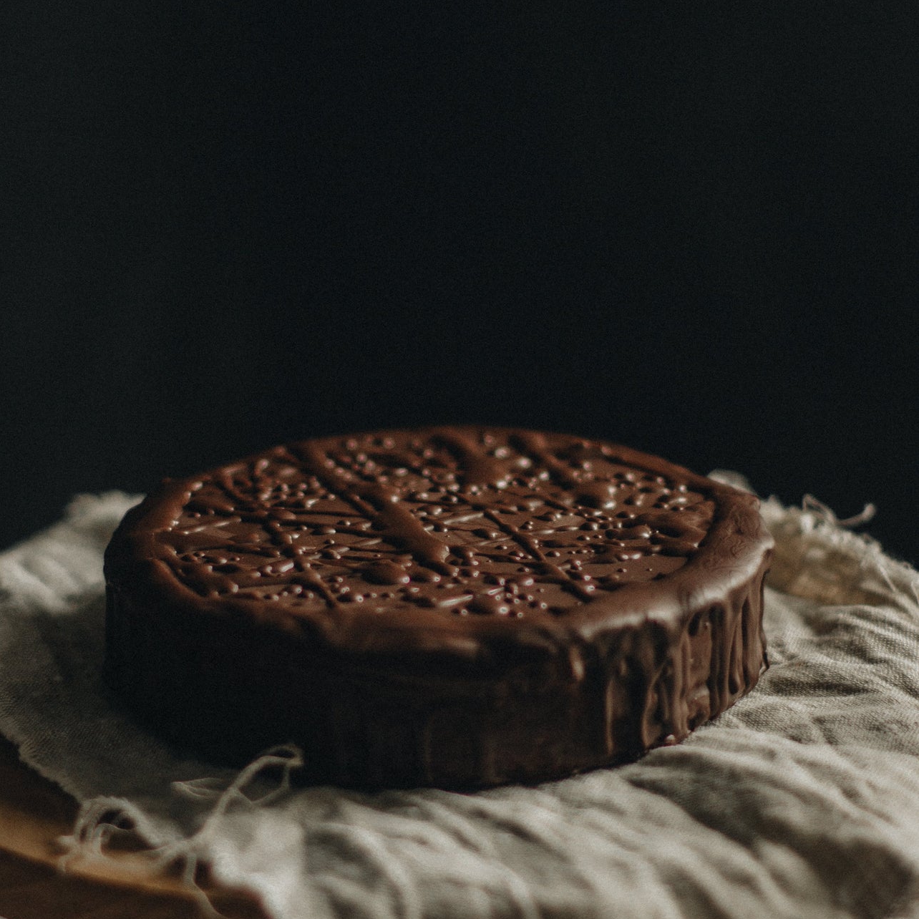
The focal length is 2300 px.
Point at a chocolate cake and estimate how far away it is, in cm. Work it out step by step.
Location: (436, 604)
Edge pixels: (110, 613), (761, 600)
Size in pixels = √((761 − 110)² + (613 − 600)²) = 651 px
Physical size ≈ 19.4 cm
Distance from the camera = focal length × physical size / size in pixels = 2300 × 19.4 / 651 = 68.5 cm
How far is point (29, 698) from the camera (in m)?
0.713
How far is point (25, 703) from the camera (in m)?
0.710
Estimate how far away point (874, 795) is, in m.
0.651
